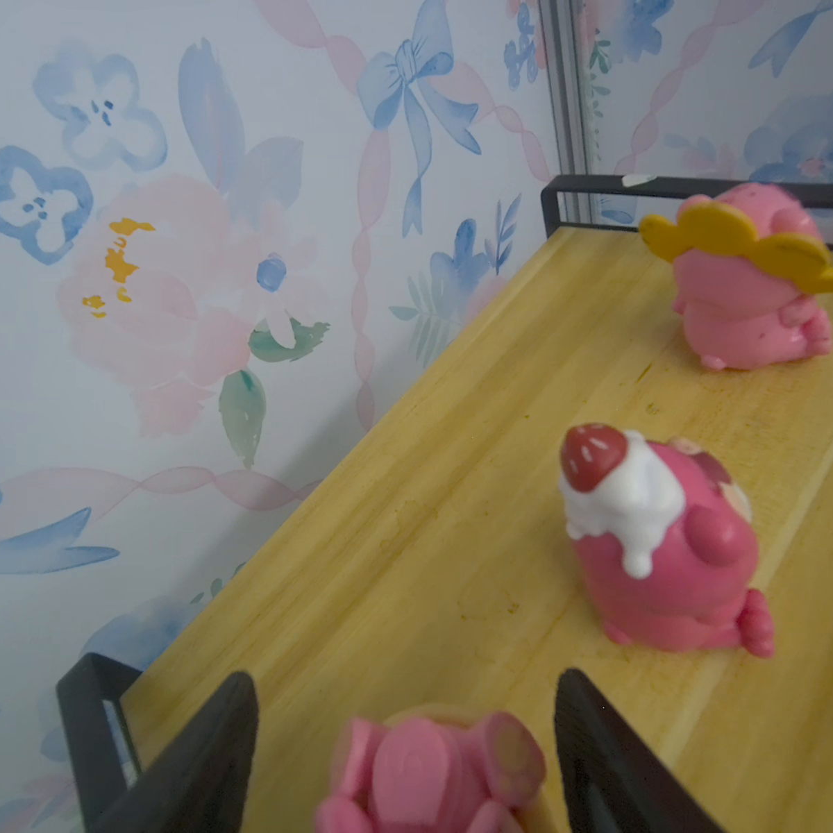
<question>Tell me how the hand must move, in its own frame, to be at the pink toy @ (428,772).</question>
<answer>right: 0.005 m, down: 0.010 m, back: 0.008 m</answer>
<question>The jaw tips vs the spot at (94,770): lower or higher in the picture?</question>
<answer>higher</answer>
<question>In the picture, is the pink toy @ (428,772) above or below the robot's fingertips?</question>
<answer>below</answer>
